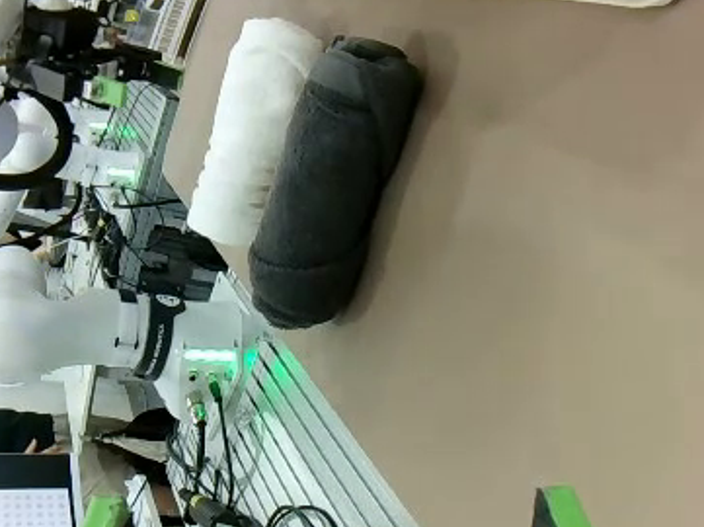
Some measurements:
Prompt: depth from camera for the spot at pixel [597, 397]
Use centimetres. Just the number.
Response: 31.2

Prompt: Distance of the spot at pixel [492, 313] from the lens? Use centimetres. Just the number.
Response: 38.8

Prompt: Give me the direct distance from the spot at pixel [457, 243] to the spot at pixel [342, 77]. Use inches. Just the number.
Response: 5.3

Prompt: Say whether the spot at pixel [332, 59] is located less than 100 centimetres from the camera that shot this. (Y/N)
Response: Y

